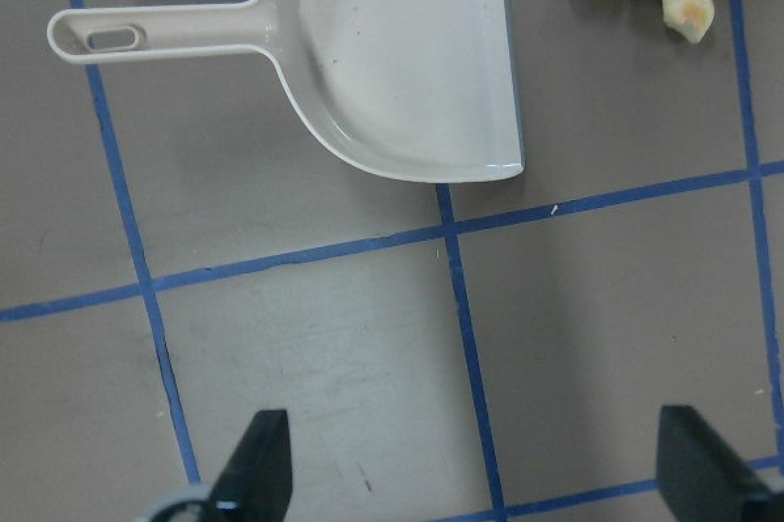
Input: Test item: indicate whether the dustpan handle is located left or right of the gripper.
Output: Left.
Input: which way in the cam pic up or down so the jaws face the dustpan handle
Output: Up.
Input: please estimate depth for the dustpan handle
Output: 37.6 cm.
